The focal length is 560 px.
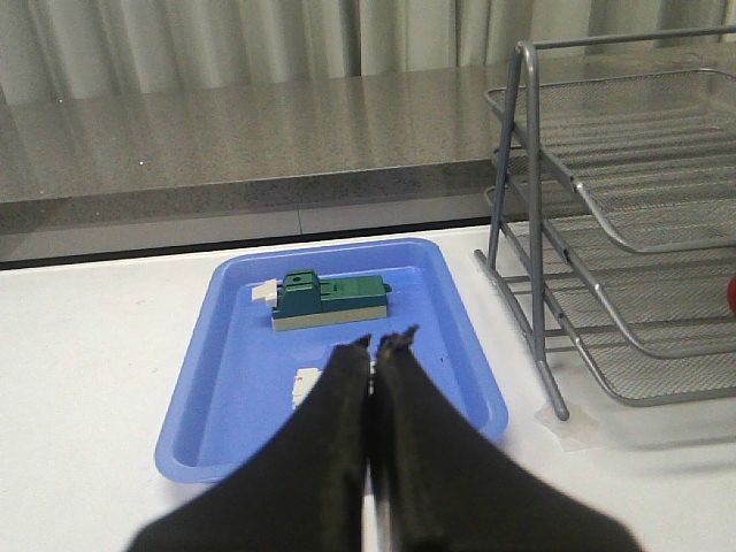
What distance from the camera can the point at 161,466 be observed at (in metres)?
0.401

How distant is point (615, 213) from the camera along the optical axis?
0.410 m

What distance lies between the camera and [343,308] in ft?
1.898

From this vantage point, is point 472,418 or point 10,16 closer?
point 472,418

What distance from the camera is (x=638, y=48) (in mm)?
1221

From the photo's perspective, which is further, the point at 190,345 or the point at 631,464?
the point at 190,345

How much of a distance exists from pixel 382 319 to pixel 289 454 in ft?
1.684

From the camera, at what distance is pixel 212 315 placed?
0.572 metres

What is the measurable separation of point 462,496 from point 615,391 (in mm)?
387

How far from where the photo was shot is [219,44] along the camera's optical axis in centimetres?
120.0

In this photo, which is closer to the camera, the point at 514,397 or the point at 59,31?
the point at 514,397

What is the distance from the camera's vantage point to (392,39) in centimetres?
124.2

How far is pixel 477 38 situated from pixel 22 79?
0.985 metres

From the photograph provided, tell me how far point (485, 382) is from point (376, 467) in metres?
0.367

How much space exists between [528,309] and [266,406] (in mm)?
274

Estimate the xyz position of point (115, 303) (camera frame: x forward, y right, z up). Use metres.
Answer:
(0.659, -0.294, -0.061)

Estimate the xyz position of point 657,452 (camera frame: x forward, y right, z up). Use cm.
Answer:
(41.7, 21.1, -14.8)

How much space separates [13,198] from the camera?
0.718 m

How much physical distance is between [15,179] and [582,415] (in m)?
0.769

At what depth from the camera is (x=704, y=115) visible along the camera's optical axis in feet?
1.960

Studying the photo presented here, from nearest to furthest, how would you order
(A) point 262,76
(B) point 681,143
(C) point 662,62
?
(B) point 681,143 → (C) point 662,62 → (A) point 262,76

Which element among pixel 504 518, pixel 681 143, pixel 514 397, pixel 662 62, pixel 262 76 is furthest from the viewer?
pixel 262 76

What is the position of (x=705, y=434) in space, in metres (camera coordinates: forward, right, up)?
(0.424, 0.251, -0.137)
